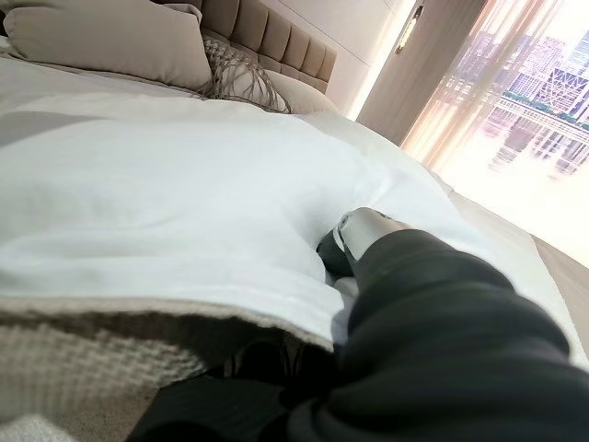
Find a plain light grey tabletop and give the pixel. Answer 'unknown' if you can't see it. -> unknown
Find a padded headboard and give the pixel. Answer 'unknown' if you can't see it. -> (275, 41)
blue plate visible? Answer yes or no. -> no
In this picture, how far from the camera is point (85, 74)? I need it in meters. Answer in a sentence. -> It's roughly 0.773 m from the lens.
